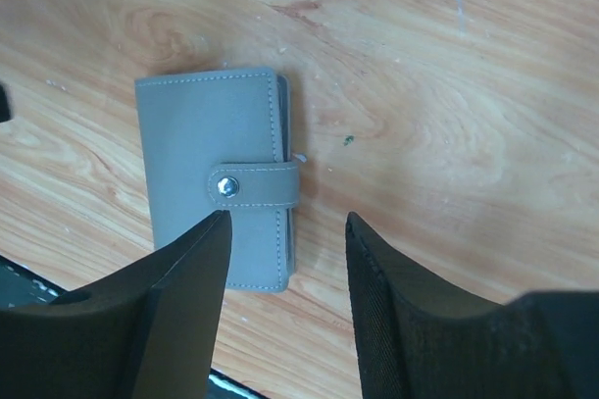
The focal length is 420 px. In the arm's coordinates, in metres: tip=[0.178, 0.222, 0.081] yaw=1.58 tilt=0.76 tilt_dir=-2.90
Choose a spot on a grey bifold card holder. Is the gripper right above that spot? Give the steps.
Grey bifold card holder: at (214, 115)
Spot straight below the gripper: (318, 189)
Offset right in the image ≈ -0.044 m
Offset up in the image ≈ 0.037 m
Image right, in the arm's axes = (cos(yaw), sin(yaw)) = (cos(1.58), sin(1.58)) = (-0.009, 1.000)
Image up, in the arm's axes = (-sin(yaw), cos(yaw)) = (-1.000, -0.009)
Move = offset right * image right + offset up * image up = -0.044 * (-0.009, 1.000) + 0.037 * (-1.000, -0.009) = (-0.037, -0.044) m
Target = tip + move = (0.178, 0.222) + (-0.037, -0.044) = (0.141, 0.178) m
Distance to move = sqrt((-0.037)^2 + (-0.044)^2) = 0.057 m
Lined up (within 0.02 m)? 0.057 >= 0.02, so no
